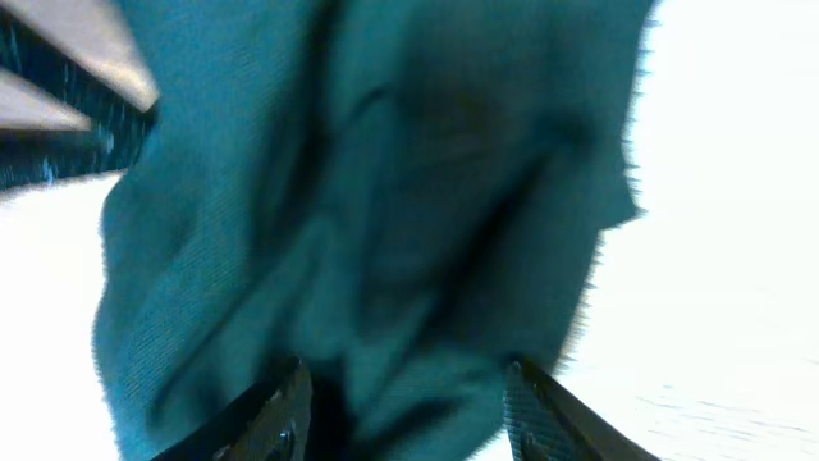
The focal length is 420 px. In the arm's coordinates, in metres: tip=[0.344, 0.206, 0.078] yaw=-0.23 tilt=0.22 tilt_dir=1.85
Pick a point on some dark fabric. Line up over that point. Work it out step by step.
Dark fabric: pixel (371, 194)
Where the gripper would land: (424, 281)
Offset right in the image ≈ -0.022 m
Offset up in the image ≈ 0.032 m
Image right, in the arm's axes = (cos(yaw), sin(yaw)) = (cos(-0.23), sin(-0.23)) = (0.974, -0.228)
Image up, in the arm's axes = (-sin(yaw), cos(yaw)) = (0.228, 0.974)
Move = offset right · image right + offset up · image up = -0.022 · (0.974, -0.228) + 0.032 · (0.228, 0.974) = (-0.014, 0.036) m
Target = tip + move = (0.344, 0.206) + (-0.014, 0.036) = (0.330, 0.242) m
Distance to move = √((-0.014)² + 0.036²) = 0.039 m
Lined up to begin with (within 0.02 m)? 0.039 ≥ 0.02, so no
